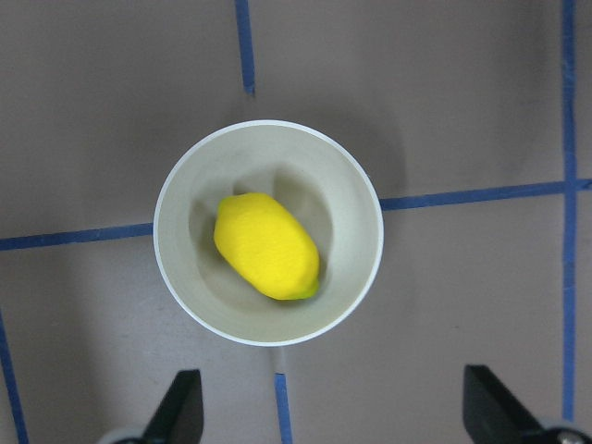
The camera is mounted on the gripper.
Q: what is distance of the surface at (113,203) to the camera
Roughly is fine.
A: 35 centimetres
Q: Range to the surface at (464,42)? Roughly is fine.
A: 32 centimetres
Q: If I drew a straight line from the surface at (161,154) to the surface at (497,110), how long would it be? Roughly is fine.
A: 26 centimetres
Q: distance from camera to the surface at (129,402)? Roughly is fine.
A: 38 centimetres
Q: How long would a straight line from the surface at (113,203) to the surface at (464,42) be? Roughly is fine.
A: 30 centimetres
Q: Report the depth value at the surface at (161,154). Roughly is fine.
A: 34 centimetres
Q: What's the distance from my viewpoint to the surface at (230,86)? Roughly is fine.
A: 33 centimetres
Q: Where along the depth axis is the surface at (70,144), counting from the camera? Roughly is fine.
A: 34 centimetres
